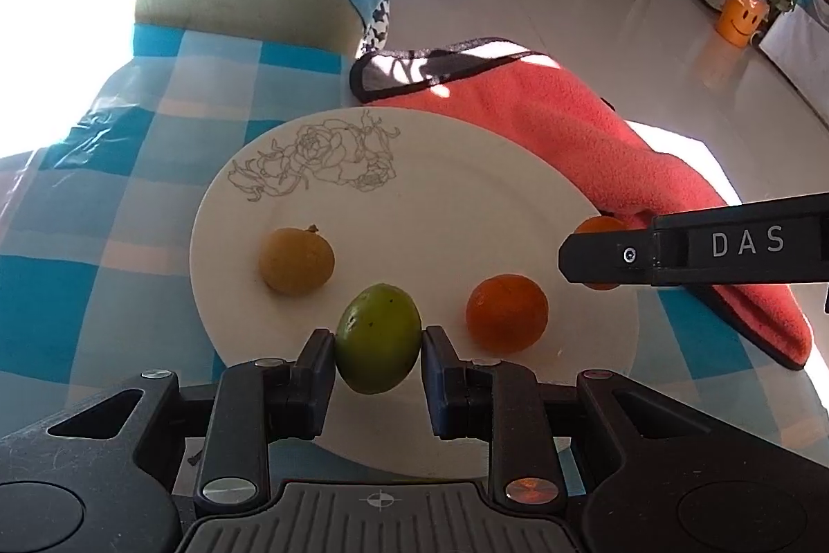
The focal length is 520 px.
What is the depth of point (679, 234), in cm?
11.9
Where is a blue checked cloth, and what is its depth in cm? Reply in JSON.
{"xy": [8, 264], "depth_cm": 19.0}
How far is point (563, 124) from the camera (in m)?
0.305
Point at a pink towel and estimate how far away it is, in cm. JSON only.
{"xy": [589, 153], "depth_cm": 28.7}
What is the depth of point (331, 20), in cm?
35.1
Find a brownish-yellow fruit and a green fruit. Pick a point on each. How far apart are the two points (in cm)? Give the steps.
Brownish-yellow fruit: pixel (297, 261), depth ≈ 20.2 cm
Green fruit: pixel (378, 337), depth ≈ 14.4 cm
Gap across the image ≈ 3.7 cm
Depth gap = 20.2 − 14.4 = 5.8 cm
Total distance = √(gap across the image² + depth gap²) = √(3.7² + 5.8²) = 6.9 cm
